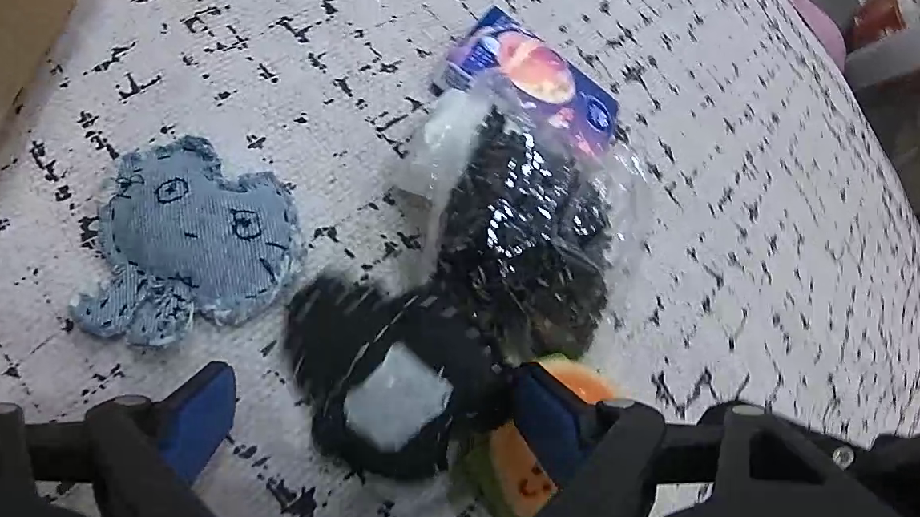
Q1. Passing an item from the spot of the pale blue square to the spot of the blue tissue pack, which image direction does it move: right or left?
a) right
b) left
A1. a

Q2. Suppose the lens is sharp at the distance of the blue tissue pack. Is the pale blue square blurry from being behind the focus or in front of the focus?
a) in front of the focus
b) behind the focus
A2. a

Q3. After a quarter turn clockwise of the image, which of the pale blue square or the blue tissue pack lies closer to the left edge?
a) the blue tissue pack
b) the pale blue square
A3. b

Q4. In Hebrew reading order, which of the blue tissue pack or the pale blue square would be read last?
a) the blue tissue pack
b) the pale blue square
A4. b

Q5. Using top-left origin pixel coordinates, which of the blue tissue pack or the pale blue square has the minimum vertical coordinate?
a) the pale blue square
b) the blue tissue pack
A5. b

